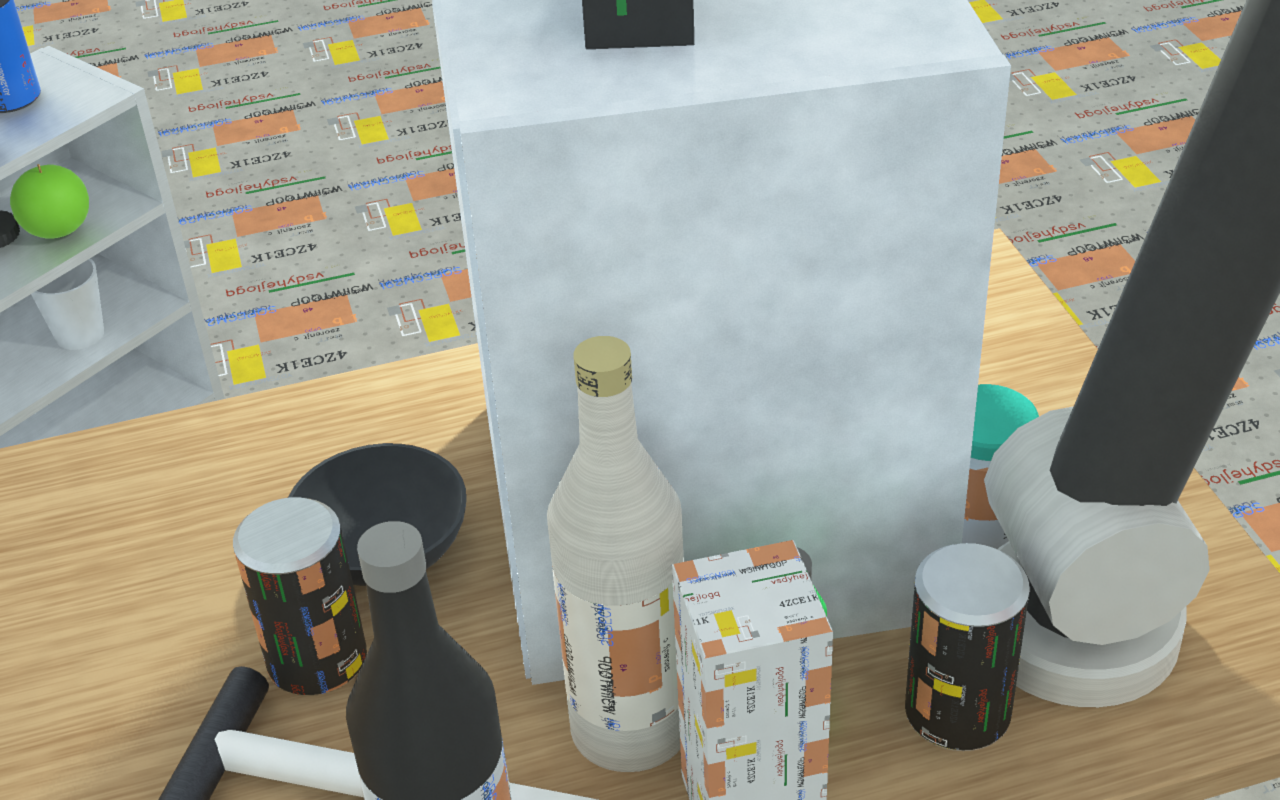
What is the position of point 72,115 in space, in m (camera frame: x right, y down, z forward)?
(-0.600, -0.301, 1.866)

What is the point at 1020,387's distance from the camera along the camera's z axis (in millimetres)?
1345

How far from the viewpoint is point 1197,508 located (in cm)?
123.7

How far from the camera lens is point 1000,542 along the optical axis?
3.937ft

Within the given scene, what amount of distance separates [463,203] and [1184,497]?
0.61 m

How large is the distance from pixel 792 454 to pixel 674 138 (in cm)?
23.7

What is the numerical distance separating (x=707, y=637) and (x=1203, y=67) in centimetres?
259.9

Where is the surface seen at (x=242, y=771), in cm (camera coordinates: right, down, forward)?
(-24.5, 22.9, 108.6)

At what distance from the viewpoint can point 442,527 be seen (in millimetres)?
1241

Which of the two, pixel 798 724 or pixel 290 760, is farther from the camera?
pixel 290 760

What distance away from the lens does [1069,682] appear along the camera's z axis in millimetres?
1092

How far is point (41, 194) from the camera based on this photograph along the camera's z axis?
74.36 inches

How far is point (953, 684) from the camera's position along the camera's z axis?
1044mm

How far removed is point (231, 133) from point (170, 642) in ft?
7.04

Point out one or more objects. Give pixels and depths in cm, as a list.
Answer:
- bottle (419, 689): 85.5 cm
- can (301, 595): 108.0 cm

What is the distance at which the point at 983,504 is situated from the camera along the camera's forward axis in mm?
1175

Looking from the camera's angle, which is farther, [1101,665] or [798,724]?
[1101,665]

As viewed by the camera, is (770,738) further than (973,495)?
No
